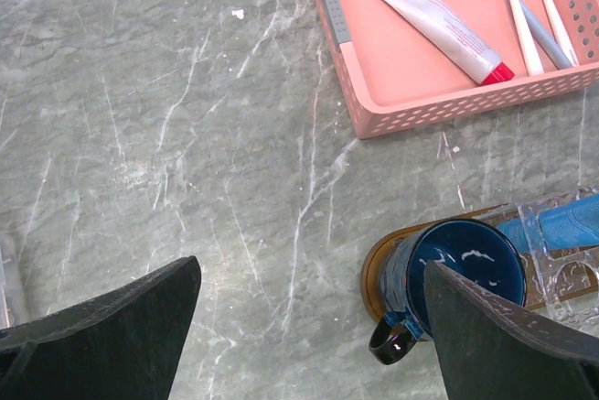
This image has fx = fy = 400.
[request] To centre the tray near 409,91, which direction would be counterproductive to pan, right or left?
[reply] left
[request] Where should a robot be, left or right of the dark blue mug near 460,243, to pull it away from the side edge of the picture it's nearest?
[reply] left
